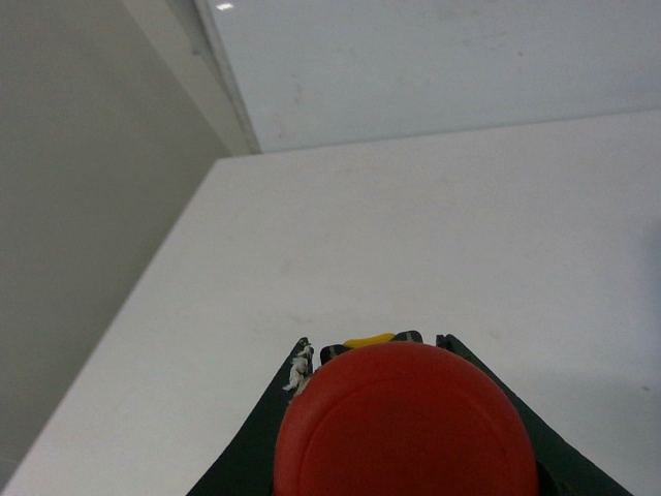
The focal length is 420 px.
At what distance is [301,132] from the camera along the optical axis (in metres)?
0.561

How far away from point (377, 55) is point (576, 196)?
0.847 feet

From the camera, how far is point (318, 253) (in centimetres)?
42.1

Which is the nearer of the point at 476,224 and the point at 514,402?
the point at 514,402

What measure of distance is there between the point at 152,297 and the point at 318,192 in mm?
226

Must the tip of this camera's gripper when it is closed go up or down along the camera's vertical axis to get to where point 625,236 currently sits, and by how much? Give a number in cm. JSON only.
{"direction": "up", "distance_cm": 3.9}

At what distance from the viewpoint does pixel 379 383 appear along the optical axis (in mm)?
63

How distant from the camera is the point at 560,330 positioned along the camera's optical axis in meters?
0.284

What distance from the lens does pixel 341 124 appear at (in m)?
0.529

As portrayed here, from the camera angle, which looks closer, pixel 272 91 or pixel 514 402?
pixel 514 402

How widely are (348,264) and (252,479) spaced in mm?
338

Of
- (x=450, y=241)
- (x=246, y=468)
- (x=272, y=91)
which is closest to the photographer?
(x=246, y=468)

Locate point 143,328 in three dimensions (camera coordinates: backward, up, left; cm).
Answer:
(-45.2, -7.6, 21.2)

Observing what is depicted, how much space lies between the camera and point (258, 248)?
46.0 centimetres

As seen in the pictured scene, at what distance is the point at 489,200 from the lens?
37.9 cm

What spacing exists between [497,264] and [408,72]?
0.813 ft

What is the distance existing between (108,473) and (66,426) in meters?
0.089

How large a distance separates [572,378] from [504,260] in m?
0.104

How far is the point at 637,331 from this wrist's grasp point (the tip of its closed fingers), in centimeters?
24.7

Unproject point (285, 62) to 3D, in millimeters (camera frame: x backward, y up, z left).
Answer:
(-506, 238, 64)

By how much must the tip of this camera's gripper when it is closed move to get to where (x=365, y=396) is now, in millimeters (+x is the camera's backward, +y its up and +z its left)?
(38, 2, 5)

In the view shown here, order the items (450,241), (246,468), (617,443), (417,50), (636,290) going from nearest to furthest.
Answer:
1. (246,468)
2. (617,443)
3. (636,290)
4. (450,241)
5. (417,50)

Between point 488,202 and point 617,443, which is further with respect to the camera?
point 488,202

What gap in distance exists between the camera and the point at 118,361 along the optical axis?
43.3cm

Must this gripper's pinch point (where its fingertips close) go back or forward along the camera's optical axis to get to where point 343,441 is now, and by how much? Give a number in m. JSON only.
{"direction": "back", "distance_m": 0.041}

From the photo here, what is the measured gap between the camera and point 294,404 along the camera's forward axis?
0.062 metres

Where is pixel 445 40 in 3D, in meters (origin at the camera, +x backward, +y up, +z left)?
(-0.423, 0.222, -0.109)
